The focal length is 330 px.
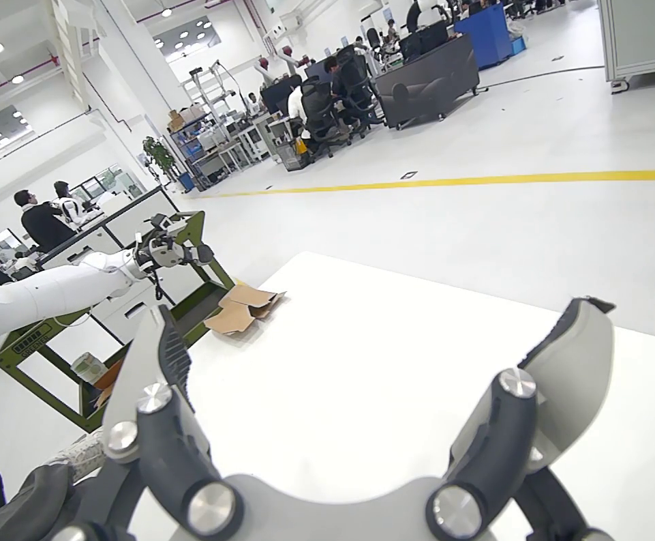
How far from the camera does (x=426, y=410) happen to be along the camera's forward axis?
1.213 feet

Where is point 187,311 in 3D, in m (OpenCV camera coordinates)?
(-0.525, 0.148, 1.251)

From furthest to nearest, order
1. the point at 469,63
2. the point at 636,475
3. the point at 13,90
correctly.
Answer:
the point at 13,90, the point at 469,63, the point at 636,475

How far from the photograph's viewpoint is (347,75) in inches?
119.57

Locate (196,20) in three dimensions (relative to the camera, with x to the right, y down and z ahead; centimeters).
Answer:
(-190.3, -362.5, 476.5)

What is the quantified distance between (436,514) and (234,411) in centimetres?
53.0

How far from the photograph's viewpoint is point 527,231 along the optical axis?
1.41 m

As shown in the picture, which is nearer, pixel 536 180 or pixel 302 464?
pixel 302 464

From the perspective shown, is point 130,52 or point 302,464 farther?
point 130,52

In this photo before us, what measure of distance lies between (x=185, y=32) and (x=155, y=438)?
6096mm

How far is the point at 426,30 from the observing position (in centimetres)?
234.5

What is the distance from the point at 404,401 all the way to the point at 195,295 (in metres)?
1.06

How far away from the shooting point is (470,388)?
361 mm

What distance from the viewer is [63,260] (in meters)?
1.28

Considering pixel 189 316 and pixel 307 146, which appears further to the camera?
pixel 307 146

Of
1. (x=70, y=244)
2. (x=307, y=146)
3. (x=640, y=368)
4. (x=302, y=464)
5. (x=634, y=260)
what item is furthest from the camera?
(x=307, y=146)

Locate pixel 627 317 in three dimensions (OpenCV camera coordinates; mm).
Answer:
(949, 146, 911)

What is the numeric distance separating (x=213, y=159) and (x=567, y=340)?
4.38 metres

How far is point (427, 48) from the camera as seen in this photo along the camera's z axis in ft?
7.93

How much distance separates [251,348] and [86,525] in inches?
22.76

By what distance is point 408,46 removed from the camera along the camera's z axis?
8.108ft

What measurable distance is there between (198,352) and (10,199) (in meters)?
4.93

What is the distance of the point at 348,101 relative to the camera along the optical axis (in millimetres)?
3118
